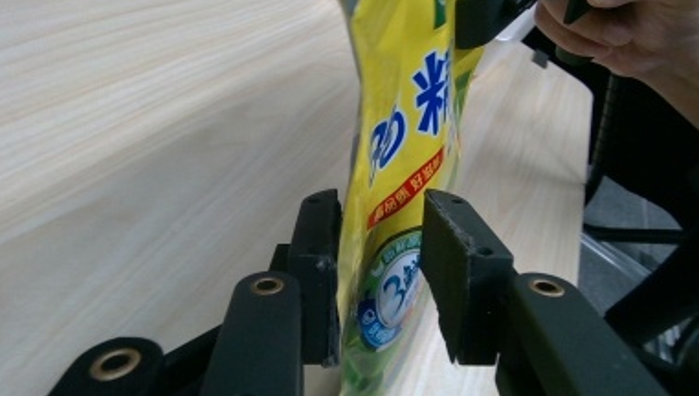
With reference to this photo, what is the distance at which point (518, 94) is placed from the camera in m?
0.446

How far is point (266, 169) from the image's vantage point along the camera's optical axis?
0.780ft

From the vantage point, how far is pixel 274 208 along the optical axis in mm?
223

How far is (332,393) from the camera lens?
0.576 ft

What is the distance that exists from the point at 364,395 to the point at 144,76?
0.734 feet

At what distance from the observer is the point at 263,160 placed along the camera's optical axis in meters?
0.241

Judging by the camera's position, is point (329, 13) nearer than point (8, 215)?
No

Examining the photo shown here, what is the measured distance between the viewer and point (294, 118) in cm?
27.6

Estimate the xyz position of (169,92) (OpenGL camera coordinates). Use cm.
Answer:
(-11.2, 6.6, -24.5)

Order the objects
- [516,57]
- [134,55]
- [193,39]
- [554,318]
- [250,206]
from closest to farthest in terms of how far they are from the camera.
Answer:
[554,318]
[250,206]
[134,55]
[193,39]
[516,57]

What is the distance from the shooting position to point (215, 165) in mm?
225

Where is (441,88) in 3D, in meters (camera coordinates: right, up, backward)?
(0.026, 0.031, -0.112)

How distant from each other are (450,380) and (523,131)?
0.282 meters

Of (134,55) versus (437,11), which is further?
(134,55)

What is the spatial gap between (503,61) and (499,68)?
0.025 m

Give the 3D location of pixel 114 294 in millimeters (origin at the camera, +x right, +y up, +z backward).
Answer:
(-99, -41, -165)

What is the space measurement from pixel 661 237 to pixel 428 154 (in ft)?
3.907

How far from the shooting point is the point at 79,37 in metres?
0.245

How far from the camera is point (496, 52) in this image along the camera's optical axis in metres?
0.499

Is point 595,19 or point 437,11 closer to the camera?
point 437,11

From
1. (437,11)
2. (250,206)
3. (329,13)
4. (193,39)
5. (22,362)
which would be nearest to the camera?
(437,11)

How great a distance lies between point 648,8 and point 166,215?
11.23 inches

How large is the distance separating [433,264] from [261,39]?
281 millimetres
